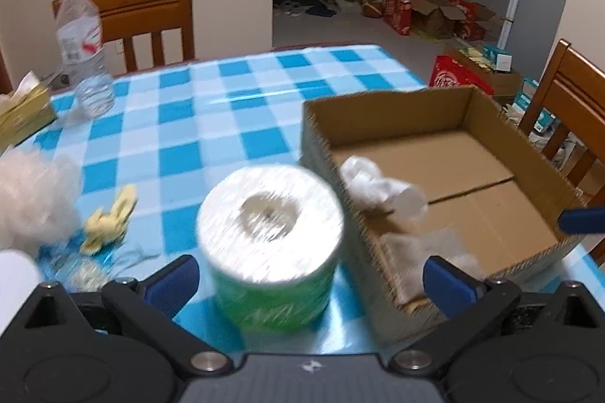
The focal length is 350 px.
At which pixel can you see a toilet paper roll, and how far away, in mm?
column 271, row 243, 214 mm
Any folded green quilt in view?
Nope.
